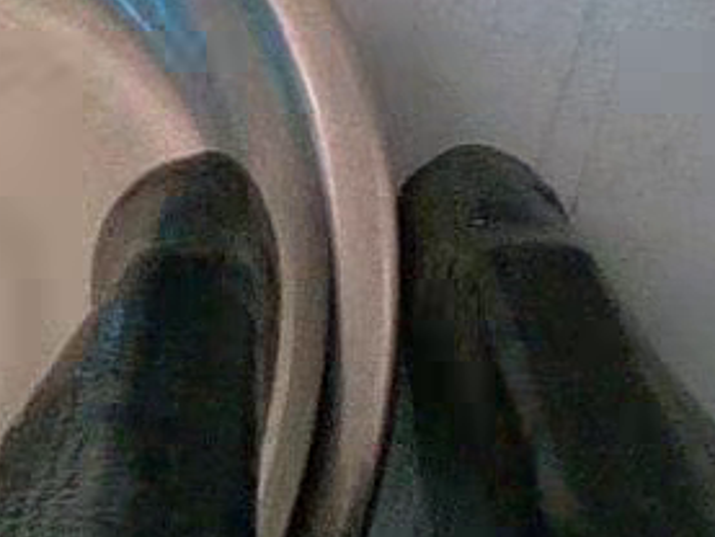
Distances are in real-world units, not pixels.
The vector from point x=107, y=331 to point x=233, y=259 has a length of 0.4 inches.
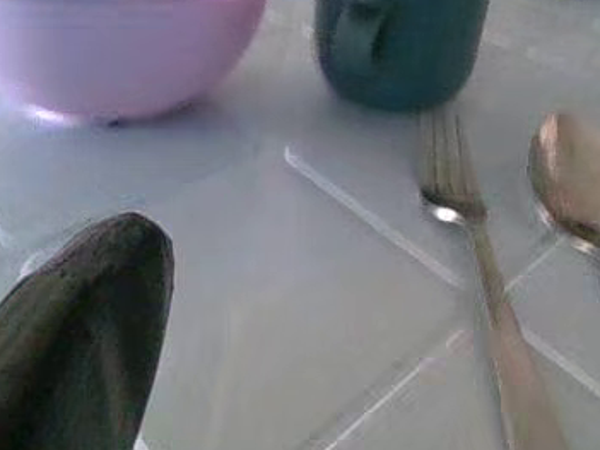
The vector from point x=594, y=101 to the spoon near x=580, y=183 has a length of 5.6 inches.
